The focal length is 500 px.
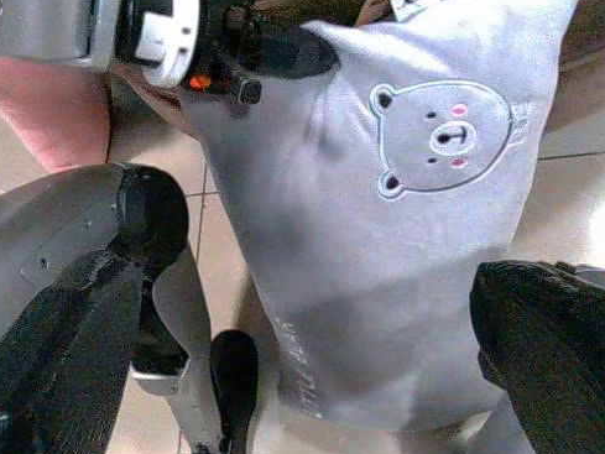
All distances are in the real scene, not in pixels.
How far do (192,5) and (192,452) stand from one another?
52.7 centimetres

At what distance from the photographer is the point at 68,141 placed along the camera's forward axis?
0.700 metres

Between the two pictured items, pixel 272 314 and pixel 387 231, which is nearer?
pixel 387 231

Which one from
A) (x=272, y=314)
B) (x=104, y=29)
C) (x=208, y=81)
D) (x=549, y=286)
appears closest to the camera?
(x=549, y=286)

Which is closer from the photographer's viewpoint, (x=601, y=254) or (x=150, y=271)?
(x=150, y=271)

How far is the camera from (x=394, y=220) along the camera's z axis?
363 mm

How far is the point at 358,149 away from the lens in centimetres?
33.4

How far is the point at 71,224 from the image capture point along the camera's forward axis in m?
0.305

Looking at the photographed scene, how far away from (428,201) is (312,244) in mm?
92

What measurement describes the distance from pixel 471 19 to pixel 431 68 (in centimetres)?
3.3

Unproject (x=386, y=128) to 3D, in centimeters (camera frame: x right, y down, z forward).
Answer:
(5.3, -6.3, 32.1)

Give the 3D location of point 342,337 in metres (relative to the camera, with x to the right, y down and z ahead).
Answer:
(0.034, 0.097, 0.440)

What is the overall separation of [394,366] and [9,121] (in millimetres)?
555

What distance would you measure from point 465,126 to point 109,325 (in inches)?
11.06

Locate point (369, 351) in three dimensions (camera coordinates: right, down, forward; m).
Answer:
(0.059, 0.112, 0.448)

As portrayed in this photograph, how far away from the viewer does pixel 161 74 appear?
255mm

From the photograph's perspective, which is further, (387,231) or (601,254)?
(601,254)

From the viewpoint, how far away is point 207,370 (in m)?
0.536

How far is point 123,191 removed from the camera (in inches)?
14.26

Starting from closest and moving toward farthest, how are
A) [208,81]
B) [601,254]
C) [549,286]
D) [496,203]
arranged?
[549,286], [208,81], [496,203], [601,254]

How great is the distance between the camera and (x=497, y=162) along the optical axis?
1.101ft

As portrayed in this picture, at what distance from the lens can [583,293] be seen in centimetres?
8.0

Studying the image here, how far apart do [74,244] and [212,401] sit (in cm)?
32.2
